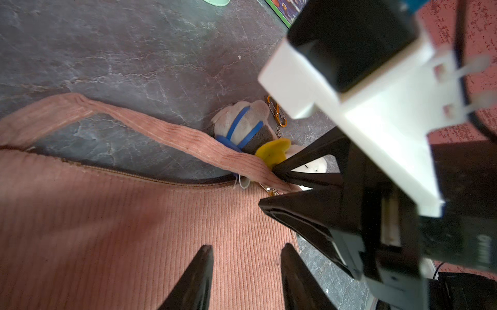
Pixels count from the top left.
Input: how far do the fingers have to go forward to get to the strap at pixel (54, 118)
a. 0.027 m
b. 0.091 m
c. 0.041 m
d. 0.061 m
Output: d
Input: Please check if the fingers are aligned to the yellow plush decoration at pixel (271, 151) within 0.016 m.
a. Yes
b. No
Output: b
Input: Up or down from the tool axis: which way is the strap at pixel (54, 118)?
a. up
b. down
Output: a
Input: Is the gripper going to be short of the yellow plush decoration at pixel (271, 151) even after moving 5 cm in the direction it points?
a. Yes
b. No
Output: a
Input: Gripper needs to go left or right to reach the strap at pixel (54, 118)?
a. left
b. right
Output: a
